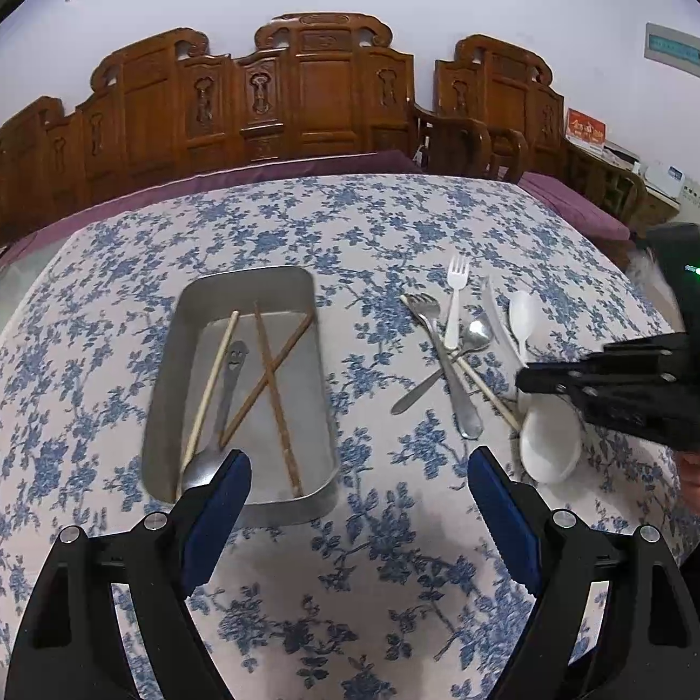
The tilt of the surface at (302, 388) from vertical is 89°.
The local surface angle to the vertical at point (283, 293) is 3°.
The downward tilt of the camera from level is 48°.
